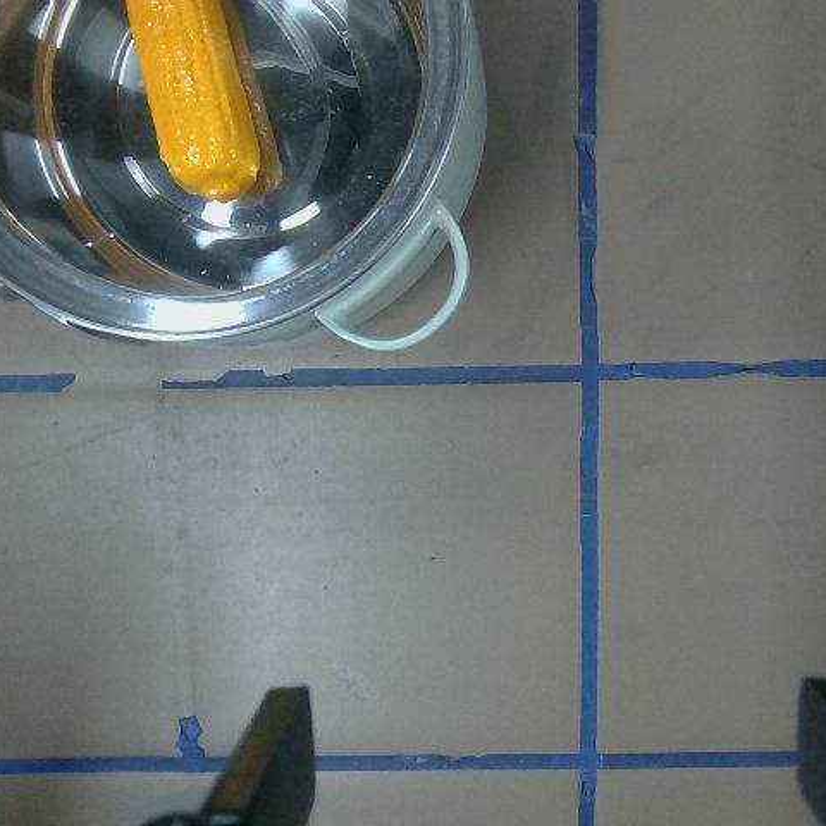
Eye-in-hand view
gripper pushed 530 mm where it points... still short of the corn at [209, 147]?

nope

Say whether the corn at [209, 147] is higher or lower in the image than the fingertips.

higher

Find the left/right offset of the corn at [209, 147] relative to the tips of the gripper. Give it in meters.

left: 0.141

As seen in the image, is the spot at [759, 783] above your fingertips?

nope

